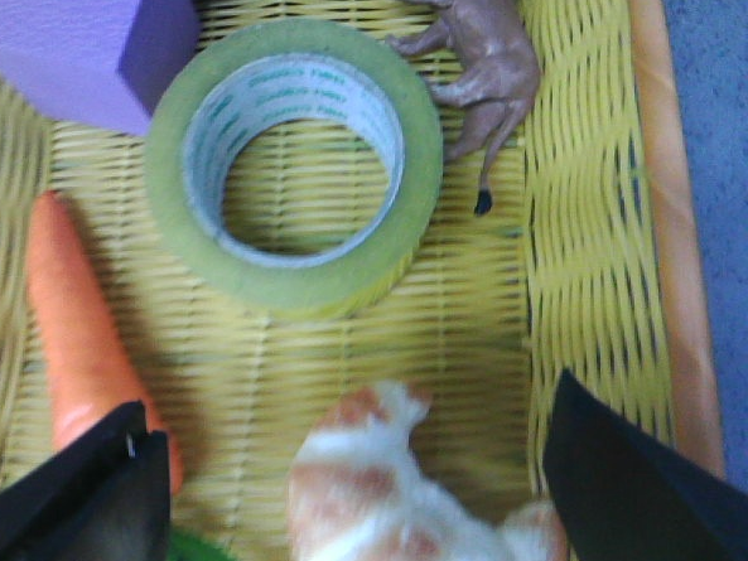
State the gripper-frame displacement from the fingertips to the purple box seen at x=93, y=53.
Answer: 95 millimetres to the left, 66 millimetres up and 146 millimetres forward.
L/R offset to the tape seen at x=278, y=72 from the tips?
Answer: 29 millimetres to the left, roughly.
Should the jaws be shifted right to match up with the carrot seen at x=93, y=378? Answer yes or no.
Answer: No.
Along the direction of approach, how far does the yellow basket seen at x=525, y=293 lie ahead of the tips?
Answer: Something like 148 millimetres.
After going 270 millimetres forward, am I still short of the tape seen at x=278, y=72? Answer yes or no.
Answer: No.
Robot, how far forward along the tool axis is the carrot seen at x=93, y=378 from your fingertips?
Answer: Roughly 101 millimetres ahead of the tips.
The yellow basket seen at x=525, y=293, relative to the gripper: left side or right side?
Answer: Pretty sure it's right.
